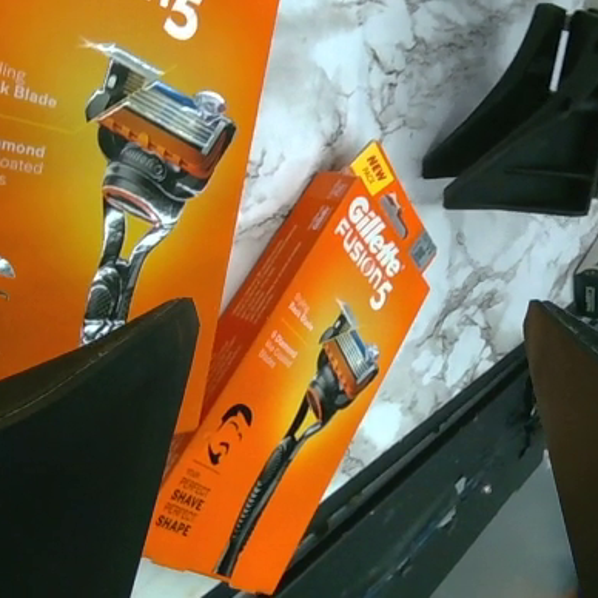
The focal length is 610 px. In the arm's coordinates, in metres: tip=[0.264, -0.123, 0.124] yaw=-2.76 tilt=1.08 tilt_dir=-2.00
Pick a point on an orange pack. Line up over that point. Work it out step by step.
Orange pack: at (91, 59)
Going straight down, the gripper lands at: (150, 257)
Error right in the picture ≈ -0.014 m
Error up in the picture ≈ 0.064 m
Picture right, in the arm's axes = (cos(yaw), sin(yaw)) = (cos(-2.76), sin(-2.76)) = (-0.928, -0.372)
Picture up, in the arm's axes = (-sin(yaw), cos(yaw)) = (0.372, -0.928)
Move = error right × picture right + error up × picture up = -0.014 × (-0.928, -0.372) + 0.064 × (0.372, -0.928) = (0.037, -0.054) m
New position = tip + move = (0.264, -0.123) + (0.037, -0.054) = (0.301, -0.177) m
Length of the move = √(0.037² + (-0.054)²) = 0.065 m
Lined up to begin with (within 0.02 m)? 0.065 ≥ 0.02, so no
